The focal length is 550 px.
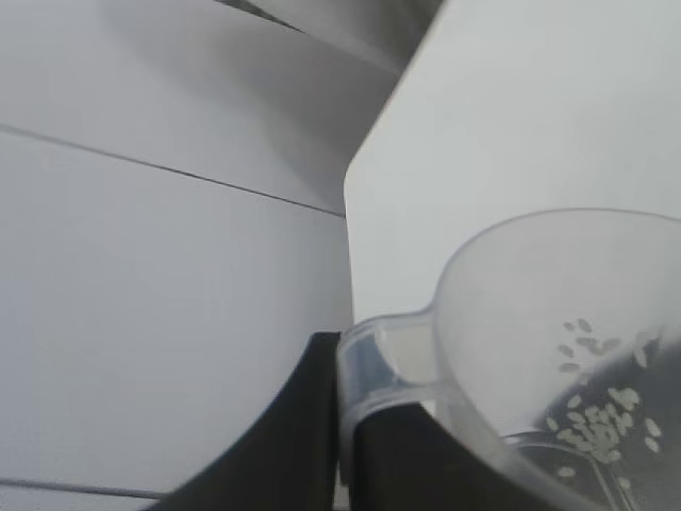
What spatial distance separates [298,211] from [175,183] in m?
0.157

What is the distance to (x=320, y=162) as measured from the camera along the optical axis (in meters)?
0.785

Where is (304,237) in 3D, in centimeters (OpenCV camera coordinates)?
(-5.4, -0.4, 70.4)

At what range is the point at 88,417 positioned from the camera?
1.662 ft

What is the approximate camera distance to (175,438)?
1.740ft

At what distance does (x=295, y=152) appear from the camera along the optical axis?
0.773 meters

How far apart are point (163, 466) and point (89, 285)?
0.193 meters

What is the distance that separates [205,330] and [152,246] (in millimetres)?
112

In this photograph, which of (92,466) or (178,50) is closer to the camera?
(92,466)

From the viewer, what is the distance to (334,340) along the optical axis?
0.114 m

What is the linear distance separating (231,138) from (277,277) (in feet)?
0.677

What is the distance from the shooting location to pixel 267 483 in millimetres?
66

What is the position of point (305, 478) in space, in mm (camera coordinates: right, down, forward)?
(-5, 29, 67)

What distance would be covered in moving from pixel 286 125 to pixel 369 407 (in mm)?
734

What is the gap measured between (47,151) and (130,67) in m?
0.171

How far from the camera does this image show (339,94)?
871mm

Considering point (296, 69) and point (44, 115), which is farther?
point (296, 69)

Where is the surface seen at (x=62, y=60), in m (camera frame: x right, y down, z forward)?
(-0.346, -0.220, 0.673)

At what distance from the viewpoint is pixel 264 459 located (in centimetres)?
7.3

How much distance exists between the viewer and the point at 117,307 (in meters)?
0.563

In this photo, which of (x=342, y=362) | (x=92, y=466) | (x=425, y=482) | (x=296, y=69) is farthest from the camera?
(x=296, y=69)

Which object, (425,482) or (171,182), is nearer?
(425,482)

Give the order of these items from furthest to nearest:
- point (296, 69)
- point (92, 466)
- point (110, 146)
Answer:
point (296, 69)
point (110, 146)
point (92, 466)
